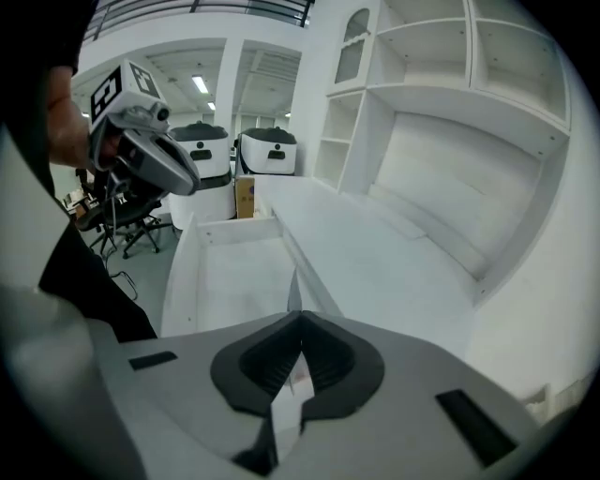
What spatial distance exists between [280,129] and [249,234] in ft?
3.855

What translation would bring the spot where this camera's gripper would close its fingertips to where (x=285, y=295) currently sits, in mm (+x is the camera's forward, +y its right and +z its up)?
(233, -31, -86)

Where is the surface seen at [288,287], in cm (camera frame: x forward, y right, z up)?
(36.2, -3.2, -12.4)

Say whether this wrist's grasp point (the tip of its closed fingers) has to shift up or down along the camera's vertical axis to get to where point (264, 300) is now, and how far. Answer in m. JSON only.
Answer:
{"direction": "down", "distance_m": 0.091}

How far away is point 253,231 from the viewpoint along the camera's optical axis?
0.463 metres

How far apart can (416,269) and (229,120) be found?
222.8 cm

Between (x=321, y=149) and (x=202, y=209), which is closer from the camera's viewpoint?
(x=321, y=149)

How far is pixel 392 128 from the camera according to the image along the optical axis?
545mm

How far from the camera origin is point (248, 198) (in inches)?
41.05

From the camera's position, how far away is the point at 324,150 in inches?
29.88

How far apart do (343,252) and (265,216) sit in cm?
36.8

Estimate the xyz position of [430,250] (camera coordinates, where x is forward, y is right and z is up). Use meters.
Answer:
(0.399, 0.464, -0.038)

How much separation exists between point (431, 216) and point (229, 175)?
143.3cm

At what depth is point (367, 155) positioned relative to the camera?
0.603 metres

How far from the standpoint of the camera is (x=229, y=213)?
126.0 centimetres

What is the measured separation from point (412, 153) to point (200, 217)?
4.957 ft

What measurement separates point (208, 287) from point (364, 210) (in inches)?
23.51

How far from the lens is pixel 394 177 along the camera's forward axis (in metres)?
0.614

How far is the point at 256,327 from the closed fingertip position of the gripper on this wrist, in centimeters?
3.5

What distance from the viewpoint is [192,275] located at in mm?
289

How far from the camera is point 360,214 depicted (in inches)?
19.86

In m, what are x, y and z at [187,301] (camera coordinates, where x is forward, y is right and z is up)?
(0.227, -0.225, -0.123)

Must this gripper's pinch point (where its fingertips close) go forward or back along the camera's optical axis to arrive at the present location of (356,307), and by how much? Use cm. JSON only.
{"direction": "forward", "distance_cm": 9.4}

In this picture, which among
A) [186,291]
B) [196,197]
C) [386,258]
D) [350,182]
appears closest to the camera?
[186,291]

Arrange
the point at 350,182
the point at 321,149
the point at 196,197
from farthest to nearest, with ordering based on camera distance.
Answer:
the point at 196,197 → the point at 321,149 → the point at 350,182

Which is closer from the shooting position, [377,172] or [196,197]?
[377,172]

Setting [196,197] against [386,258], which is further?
[196,197]
